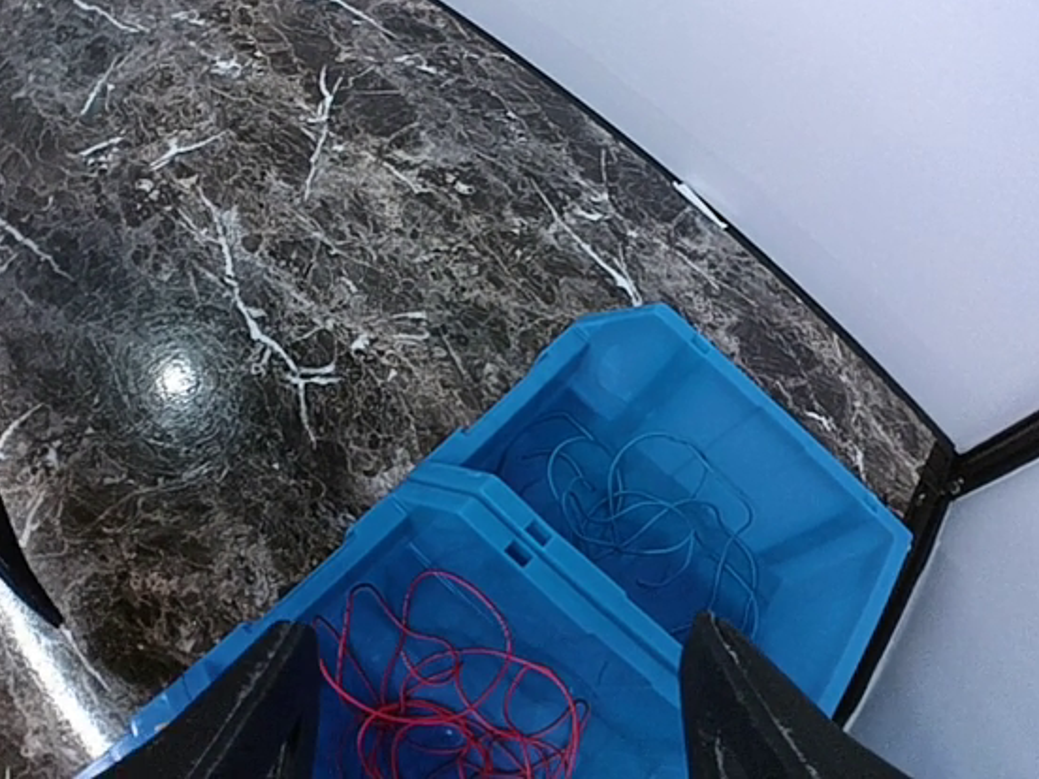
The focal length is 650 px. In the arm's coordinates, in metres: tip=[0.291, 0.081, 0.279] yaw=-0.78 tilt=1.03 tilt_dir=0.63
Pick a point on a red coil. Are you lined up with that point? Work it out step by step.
Red coil: at (422, 699)
Going straight down, the gripper lands at: (383, 677)
Offset right in the image ~ 0.022 m
Offset up in the image ~ -0.011 m
Image right, in the arm's axes = (cos(yaw), sin(yaw)) = (cos(-0.78), sin(-0.78)) = (0.711, -0.703)
Image up, in the arm's axes = (-sin(yaw), cos(yaw)) = (0.703, 0.711)
Move = offset right * image right + offset up * image up = 0.022 * (0.711, -0.703) + (-0.011) * (0.703, 0.711) = (0.008, -0.023) m
New position = tip + move = (0.291, 0.081) + (0.008, -0.023) = (0.299, 0.058) m
Length of the move = sqrt(0.008**2 + (-0.023)**2) = 0.024 m
Lined up (within 0.02 m)? 0.024 >= 0.02, so no
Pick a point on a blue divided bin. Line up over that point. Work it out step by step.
Blue divided bin: at (635, 435)
Going straight down, the gripper lands at: (383, 677)
Offset right in the image ~ 0.149 m
Offset up in the image ~ 0.151 m
Image right, in the arm's axes = (cos(yaw), sin(yaw)) = (cos(-0.78), sin(-0.78)) = (0.711, -0.703)
Image up, in the arm's axes = (-sin(yaw), cos(yaw)) = (0.703, 0.711)
Move = offset right * image right + offset up * image up = 0.149 * (0.711, -0.703) + 0.151 * (0.703, 0.711) = (0.212, 0.003) m
New position = tip + move = (0.291, 0.081) + (0.212, 0.003) = (0.503, 0.084) m
Length of the move = sqrt(0.212**2 + 0.003**2) = 0.212 m
Lined up before moving (within 0.02 m)? 0.212 >= 0.02, so no
